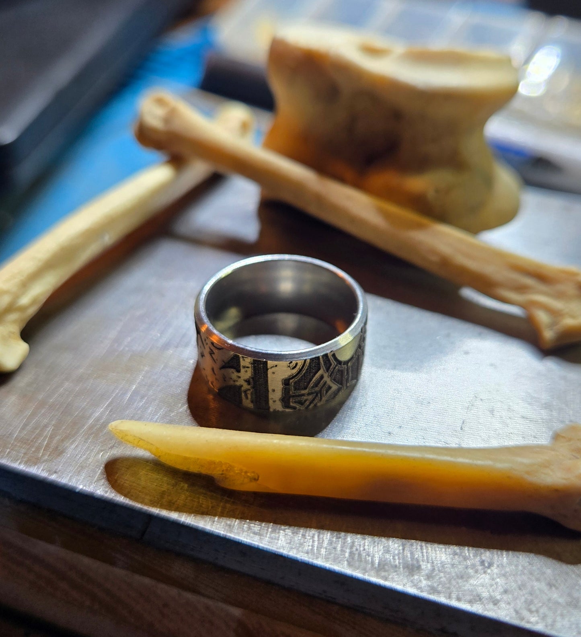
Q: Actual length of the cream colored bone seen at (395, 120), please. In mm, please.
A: 43 millimeters
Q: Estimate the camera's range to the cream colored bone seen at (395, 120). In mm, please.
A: 135 millimeters
